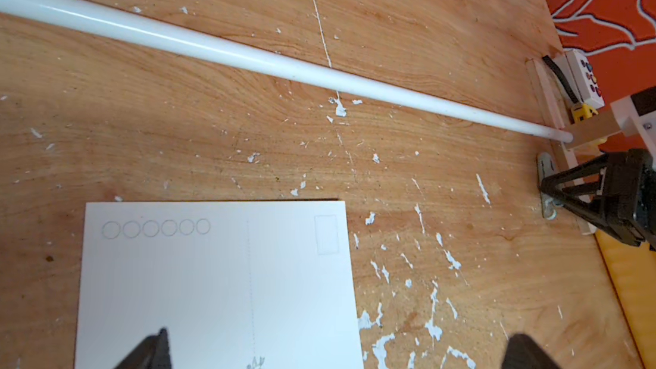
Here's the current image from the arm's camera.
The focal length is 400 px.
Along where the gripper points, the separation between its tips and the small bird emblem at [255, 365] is 63 mm.
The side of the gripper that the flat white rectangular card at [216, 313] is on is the left.
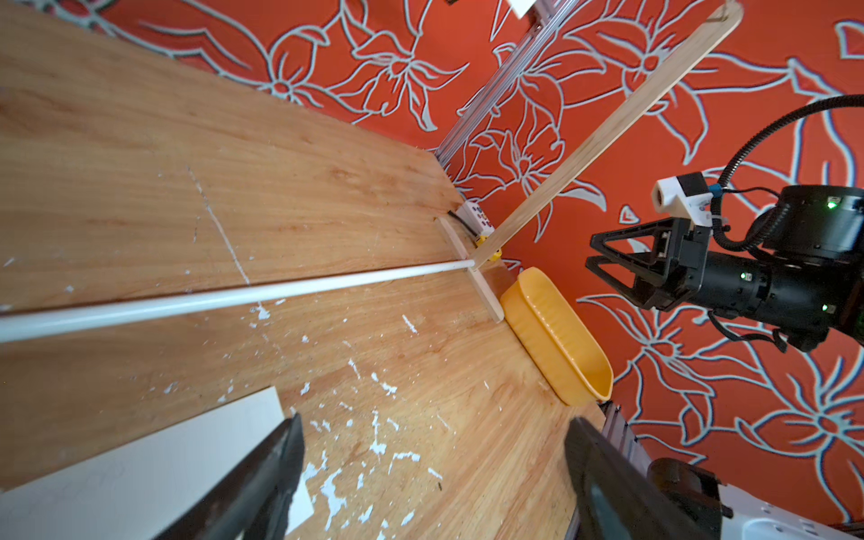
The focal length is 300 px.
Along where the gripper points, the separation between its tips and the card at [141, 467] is 48 mm.
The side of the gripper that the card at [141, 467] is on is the left.
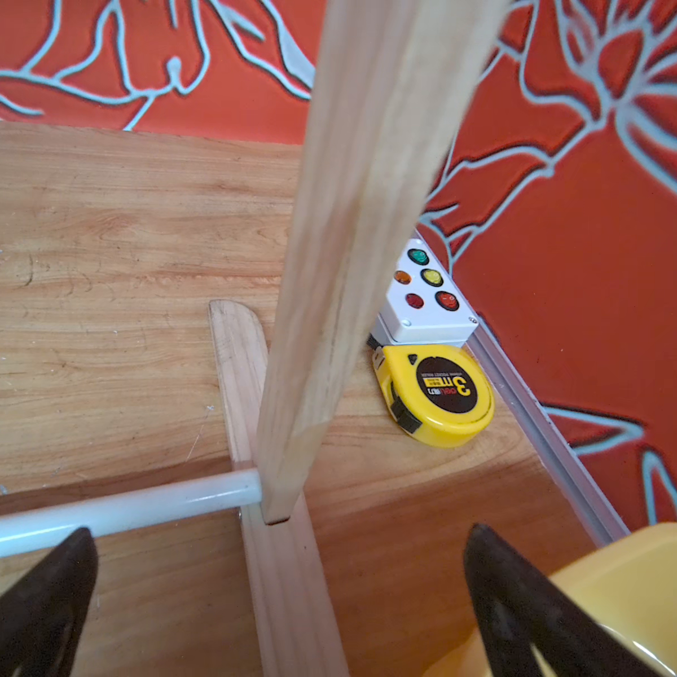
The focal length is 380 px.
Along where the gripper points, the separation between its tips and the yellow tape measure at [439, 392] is 109 mm.
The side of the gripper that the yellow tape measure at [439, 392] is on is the right.
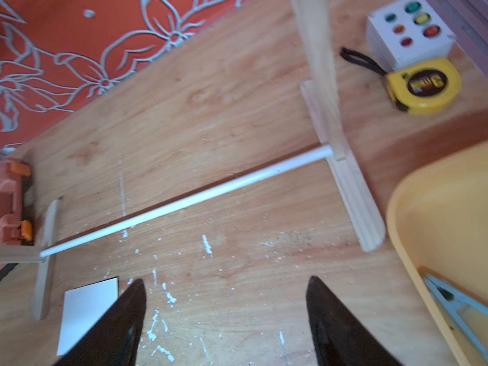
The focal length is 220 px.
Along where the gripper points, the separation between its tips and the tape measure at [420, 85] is 196 mm.
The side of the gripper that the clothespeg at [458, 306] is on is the right.
